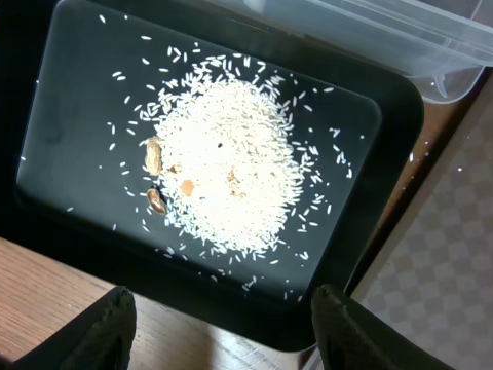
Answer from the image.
(1) Could you say whether the black tray seen at (2, 195) or the rice seen at (223, 180) is closer to the end effector tips? Tell me briefly.
Solution: the rice
